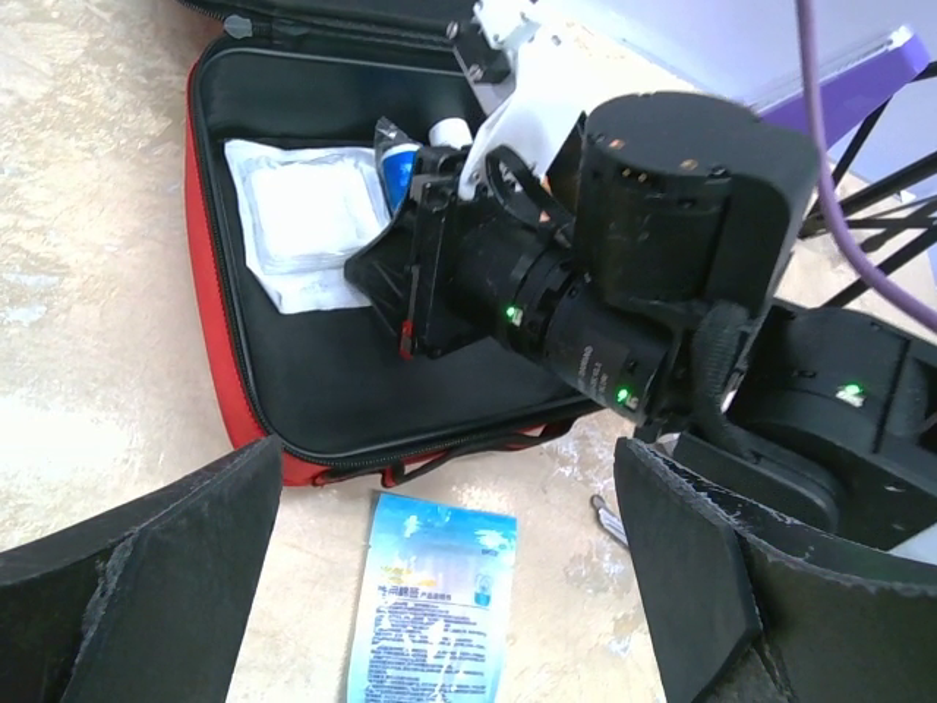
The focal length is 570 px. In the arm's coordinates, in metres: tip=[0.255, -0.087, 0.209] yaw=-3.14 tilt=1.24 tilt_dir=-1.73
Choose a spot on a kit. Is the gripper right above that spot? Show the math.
Kit: pixel (300, 73)
Where the gripper would land: (301, 512)
Gap right in the image ≈ -0.040 m
Gap up in the image ≈ 0.230 m
Image right, in the arm's axes = (cos(yaw), sin(yaw)) = (cos(-3.14), sin(-3.14)) = (-1.000, -0.002)
Image up, in the arm's axes = (-sin(yaw), cos(yaw)) = (0.002, -1.000)
Move = gap right × image right + gap up × image up = -0.040 × (-1.000, -0.002) + 0.230 × (0.002, -1.000) = (0.040, -0.230) m
New position = tip + move = (0.255, -0.087) + (0.040, -0.230) = (0.295, -0.317) m
Distance to move = √(0.040² + (-0.230)²) = 0.233 m
Lined up (within 0.02 m)? 0.233 ≥ 0.02, so no
